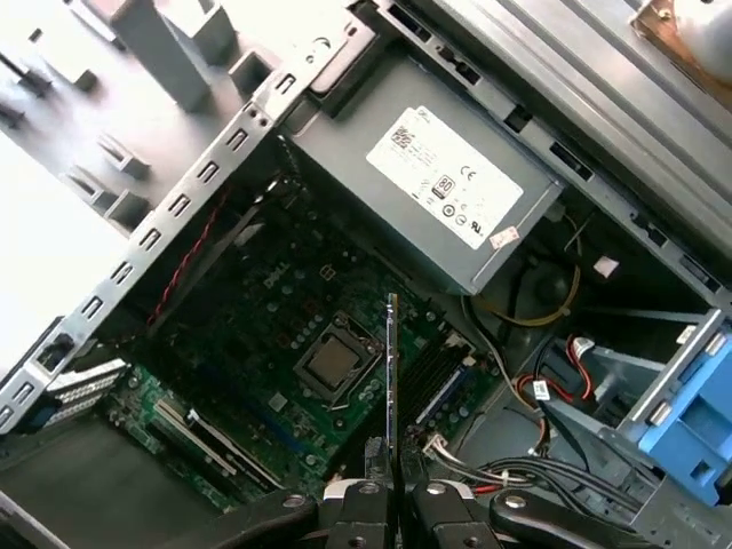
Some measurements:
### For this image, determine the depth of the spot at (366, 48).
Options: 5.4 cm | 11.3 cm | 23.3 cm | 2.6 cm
23.3 cm

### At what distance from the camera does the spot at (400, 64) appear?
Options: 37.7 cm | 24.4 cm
24.4 cm

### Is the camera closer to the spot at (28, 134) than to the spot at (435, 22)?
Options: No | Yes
No

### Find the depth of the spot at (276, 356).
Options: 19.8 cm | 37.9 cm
37.9 cm

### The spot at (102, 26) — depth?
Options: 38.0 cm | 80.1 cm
38.0 cm

